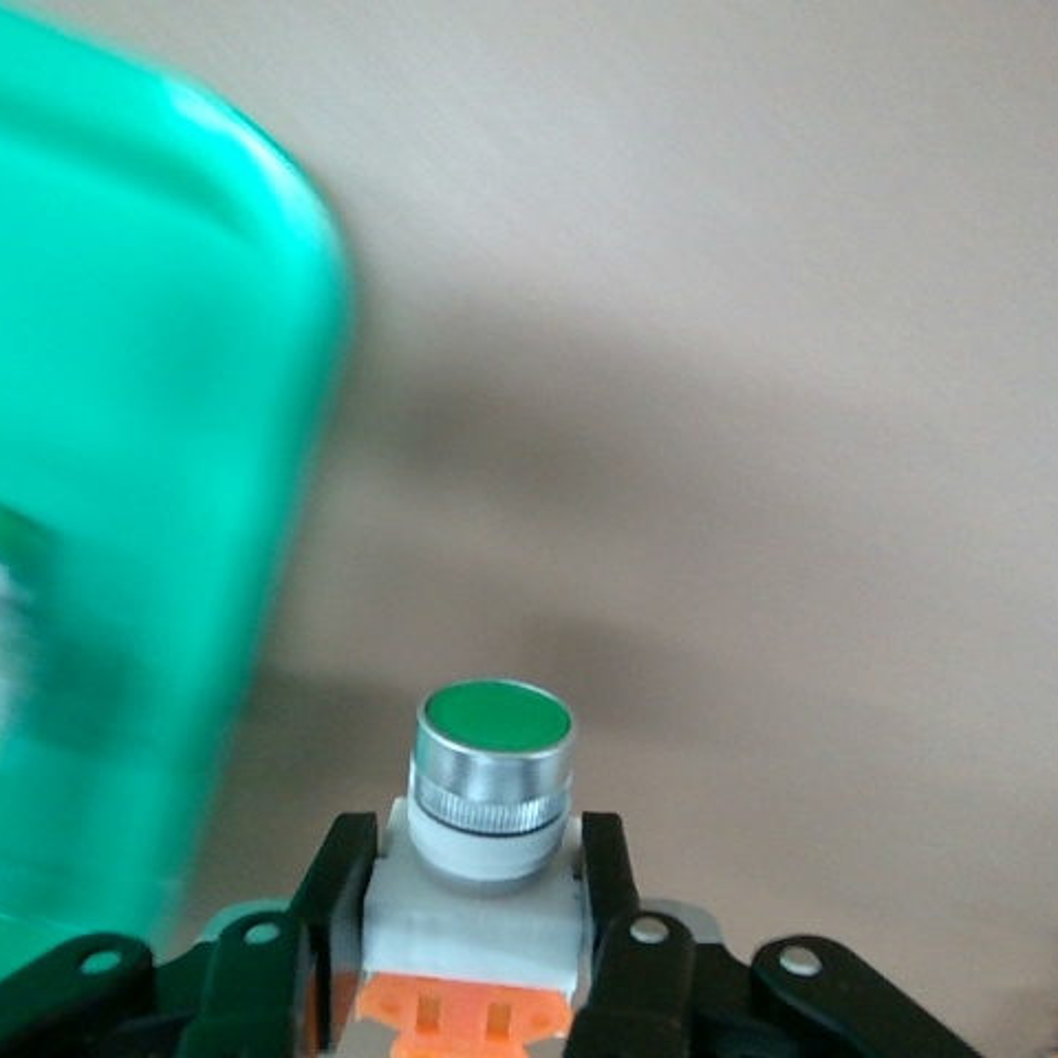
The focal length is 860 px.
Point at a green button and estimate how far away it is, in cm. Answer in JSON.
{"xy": [486, 715], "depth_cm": 14.3}
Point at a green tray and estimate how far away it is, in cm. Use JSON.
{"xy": [84, 276], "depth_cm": 20.3}
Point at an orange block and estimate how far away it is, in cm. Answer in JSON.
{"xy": [446, 1019], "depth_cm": 14.4}
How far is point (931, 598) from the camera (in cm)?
24.0
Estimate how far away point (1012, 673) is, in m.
0.249
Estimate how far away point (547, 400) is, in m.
0.218
